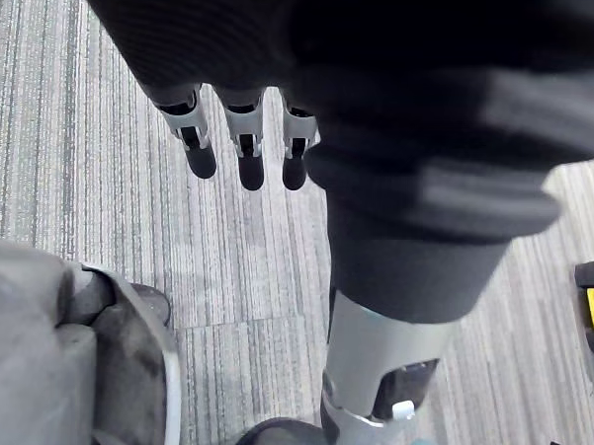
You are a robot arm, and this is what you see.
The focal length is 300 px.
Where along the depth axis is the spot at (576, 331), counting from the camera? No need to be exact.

Roughly 82cm

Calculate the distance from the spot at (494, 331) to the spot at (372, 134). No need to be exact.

Roughly 79cm

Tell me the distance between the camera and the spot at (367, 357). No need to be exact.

Roughly 7cm

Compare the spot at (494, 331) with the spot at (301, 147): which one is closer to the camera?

The spot at (301, 147)

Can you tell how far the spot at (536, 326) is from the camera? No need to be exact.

Roughly 73cm

